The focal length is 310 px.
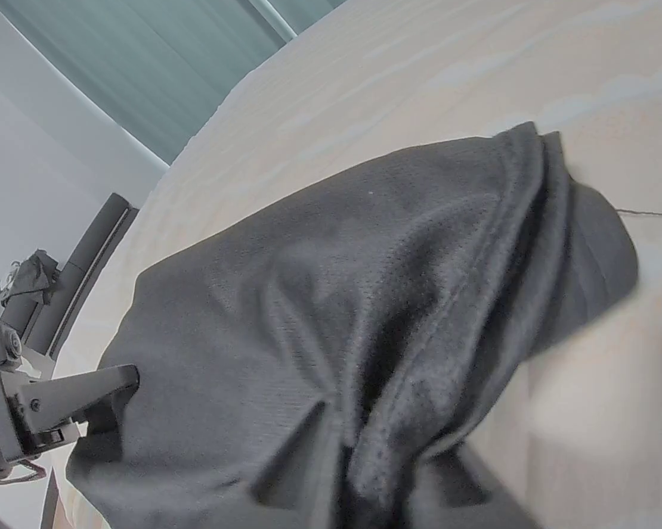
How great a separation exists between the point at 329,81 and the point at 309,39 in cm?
58.5

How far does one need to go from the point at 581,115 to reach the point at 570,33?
8.0cm

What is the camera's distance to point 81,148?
1758 millimetres

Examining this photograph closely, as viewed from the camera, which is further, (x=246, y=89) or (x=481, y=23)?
(x=246, y=89)

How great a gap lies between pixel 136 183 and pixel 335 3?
1.854 meters

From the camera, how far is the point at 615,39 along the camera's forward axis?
3.64 inches

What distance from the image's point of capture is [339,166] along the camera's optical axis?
19.6cm

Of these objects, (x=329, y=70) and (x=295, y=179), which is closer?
(x=295, y=179)

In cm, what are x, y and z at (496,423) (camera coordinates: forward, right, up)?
(8.0, 4.8, -4.9)

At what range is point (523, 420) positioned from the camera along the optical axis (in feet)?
0.227

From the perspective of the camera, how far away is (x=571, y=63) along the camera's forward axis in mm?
107

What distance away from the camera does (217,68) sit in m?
1.516

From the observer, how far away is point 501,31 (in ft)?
0.525

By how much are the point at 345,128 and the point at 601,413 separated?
228 mm

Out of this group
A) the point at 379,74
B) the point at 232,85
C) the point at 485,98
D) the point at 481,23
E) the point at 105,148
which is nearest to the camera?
the point at 485,98

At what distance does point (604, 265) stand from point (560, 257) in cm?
1.6

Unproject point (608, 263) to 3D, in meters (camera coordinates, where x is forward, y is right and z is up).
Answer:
(0.081, 0.094, -0.002)

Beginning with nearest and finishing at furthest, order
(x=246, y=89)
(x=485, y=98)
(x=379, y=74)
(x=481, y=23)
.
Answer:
(x=485, y=98) → (x=481, y=23) → (x=379, y=74) → (x=246, y=89)

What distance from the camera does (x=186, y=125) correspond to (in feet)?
6.302

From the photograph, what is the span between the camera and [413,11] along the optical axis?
0.307 m

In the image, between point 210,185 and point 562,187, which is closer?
point 562,187

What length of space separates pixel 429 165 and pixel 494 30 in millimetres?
148

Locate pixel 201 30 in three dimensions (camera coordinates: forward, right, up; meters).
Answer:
(1.315, -0.721, 1.213)
